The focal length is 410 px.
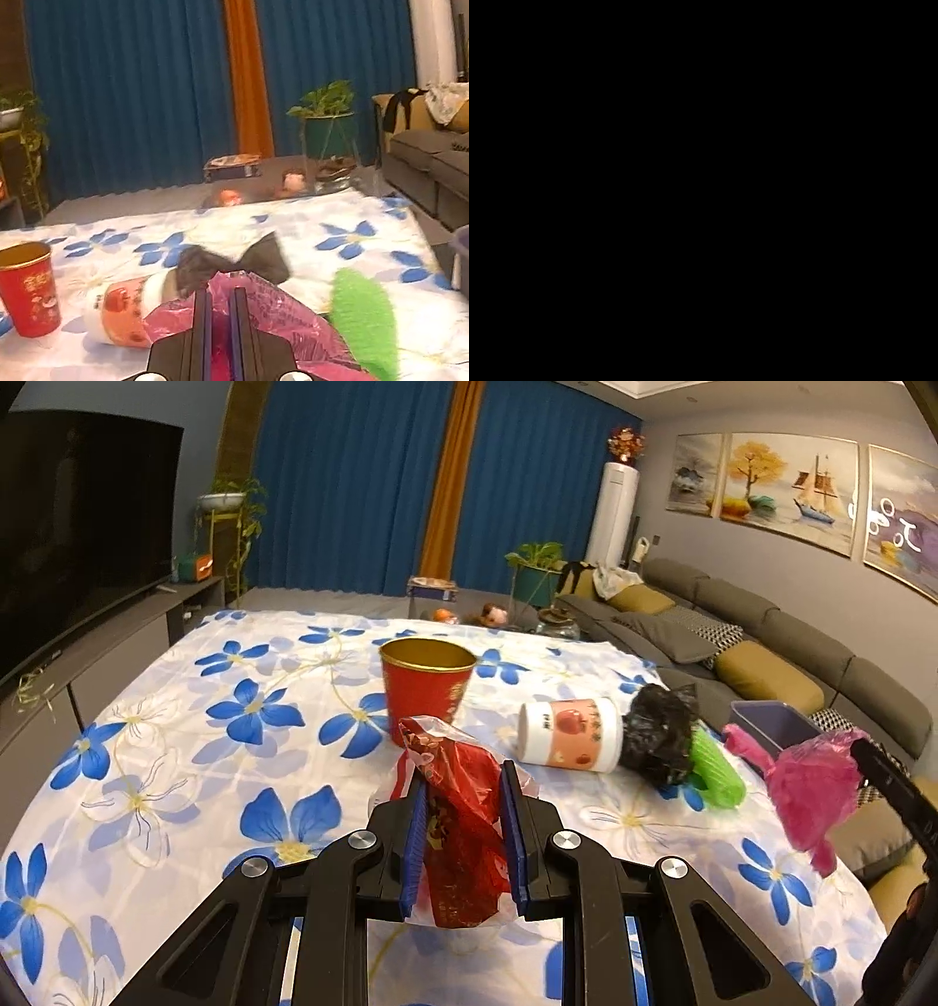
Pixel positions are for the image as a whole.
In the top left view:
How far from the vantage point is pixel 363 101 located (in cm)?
325.0

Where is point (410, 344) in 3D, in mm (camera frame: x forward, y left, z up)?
(296, -144, -123)

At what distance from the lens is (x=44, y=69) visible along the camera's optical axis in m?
3.20

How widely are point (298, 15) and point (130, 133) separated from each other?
1679mm

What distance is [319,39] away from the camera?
3142 millimetres

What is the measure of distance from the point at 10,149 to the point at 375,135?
2.56 m

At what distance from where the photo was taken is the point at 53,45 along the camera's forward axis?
3.16m

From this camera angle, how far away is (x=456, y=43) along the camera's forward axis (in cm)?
296.0

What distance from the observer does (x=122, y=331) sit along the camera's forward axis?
1.039 feet

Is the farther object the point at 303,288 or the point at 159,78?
the point at 159,78

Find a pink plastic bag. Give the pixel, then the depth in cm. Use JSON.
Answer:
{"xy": [288, 320], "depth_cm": 13.1}

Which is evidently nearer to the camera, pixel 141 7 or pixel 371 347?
pixel 371 347

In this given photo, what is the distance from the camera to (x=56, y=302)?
377 mm

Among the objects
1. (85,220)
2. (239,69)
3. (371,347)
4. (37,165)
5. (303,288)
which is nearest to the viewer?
(371,347)

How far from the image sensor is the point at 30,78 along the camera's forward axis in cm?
321.8

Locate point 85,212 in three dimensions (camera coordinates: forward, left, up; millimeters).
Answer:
(3026, 1142, -162)

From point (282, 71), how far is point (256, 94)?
284mm

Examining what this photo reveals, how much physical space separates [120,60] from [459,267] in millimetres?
3282
